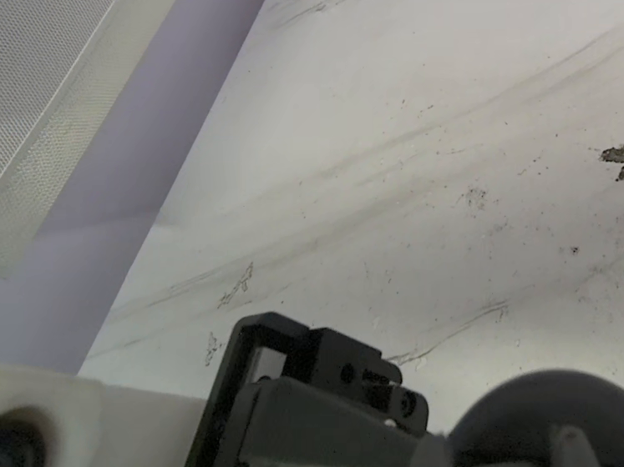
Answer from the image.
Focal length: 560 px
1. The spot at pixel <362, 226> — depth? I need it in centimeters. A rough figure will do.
52 centimeters
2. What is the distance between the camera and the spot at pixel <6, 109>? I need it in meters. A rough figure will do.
0.63 meters
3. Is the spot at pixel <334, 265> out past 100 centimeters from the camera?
No
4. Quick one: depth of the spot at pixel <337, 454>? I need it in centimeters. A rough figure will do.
15 centimeters
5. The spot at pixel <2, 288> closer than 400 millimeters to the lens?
No
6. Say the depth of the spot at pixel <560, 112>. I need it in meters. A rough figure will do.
0.42 meters
